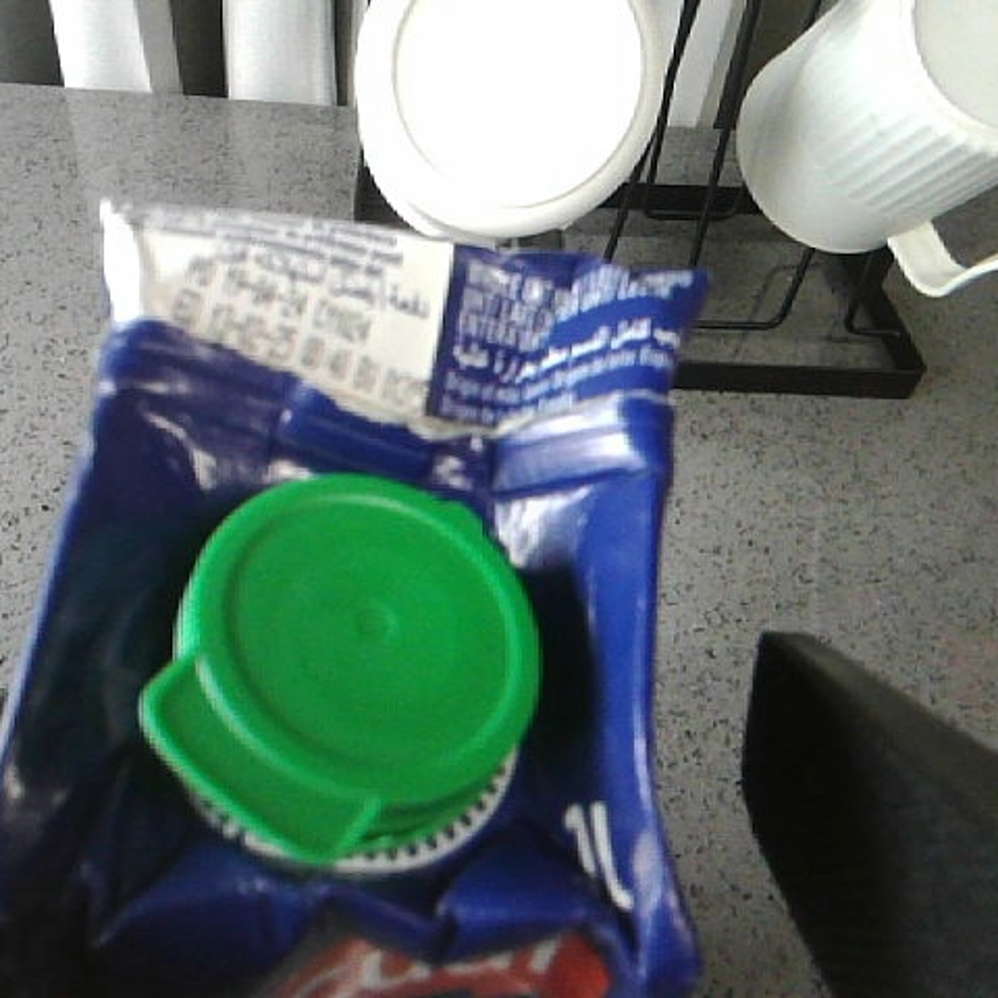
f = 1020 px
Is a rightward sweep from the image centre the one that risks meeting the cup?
yes
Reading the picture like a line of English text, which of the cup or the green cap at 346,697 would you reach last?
the cup
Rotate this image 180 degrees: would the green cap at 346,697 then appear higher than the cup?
yes
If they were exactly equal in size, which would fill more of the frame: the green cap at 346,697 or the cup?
the green cap
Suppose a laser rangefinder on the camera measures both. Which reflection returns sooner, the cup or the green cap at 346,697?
the green cap
